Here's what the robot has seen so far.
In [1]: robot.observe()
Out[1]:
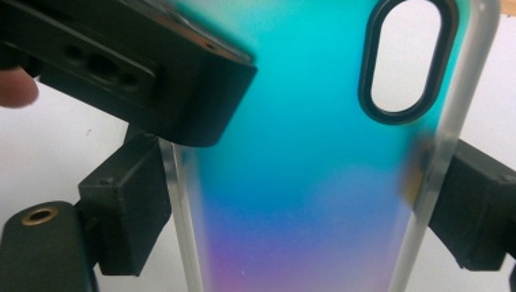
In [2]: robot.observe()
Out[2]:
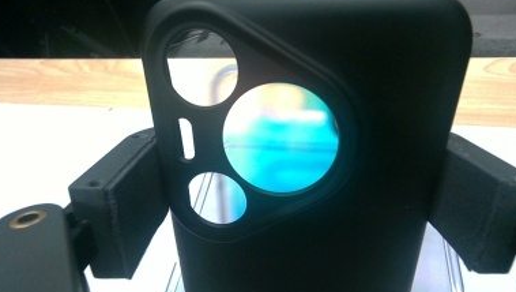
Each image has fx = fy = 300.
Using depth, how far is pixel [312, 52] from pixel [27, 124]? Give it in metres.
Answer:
0.341
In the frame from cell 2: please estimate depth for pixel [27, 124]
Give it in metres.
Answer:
0.306
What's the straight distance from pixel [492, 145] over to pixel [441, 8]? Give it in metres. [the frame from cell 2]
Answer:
0.183
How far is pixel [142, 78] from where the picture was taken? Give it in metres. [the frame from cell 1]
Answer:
0.052
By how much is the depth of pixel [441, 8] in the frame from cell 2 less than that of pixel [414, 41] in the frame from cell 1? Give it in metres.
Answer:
0.235
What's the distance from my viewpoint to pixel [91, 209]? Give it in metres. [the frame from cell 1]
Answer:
0.066
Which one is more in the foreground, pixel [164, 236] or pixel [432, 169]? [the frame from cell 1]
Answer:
pixel [432, 169]
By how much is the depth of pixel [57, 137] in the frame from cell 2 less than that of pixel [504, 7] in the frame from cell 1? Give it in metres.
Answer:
0.056
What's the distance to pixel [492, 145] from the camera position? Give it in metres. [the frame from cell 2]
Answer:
0.199
